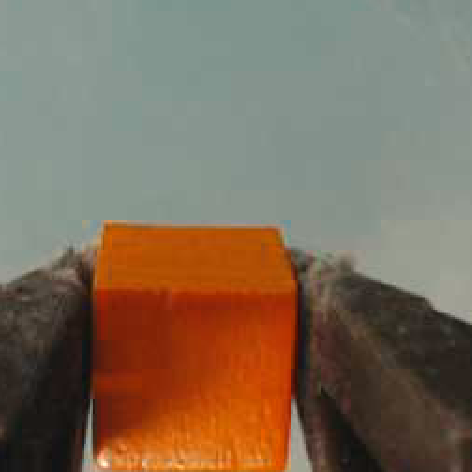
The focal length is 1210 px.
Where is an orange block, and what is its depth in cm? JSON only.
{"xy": [191, 349], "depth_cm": 12.5}
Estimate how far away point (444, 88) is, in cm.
26.8
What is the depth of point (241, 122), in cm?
27.0
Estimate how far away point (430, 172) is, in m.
0.274
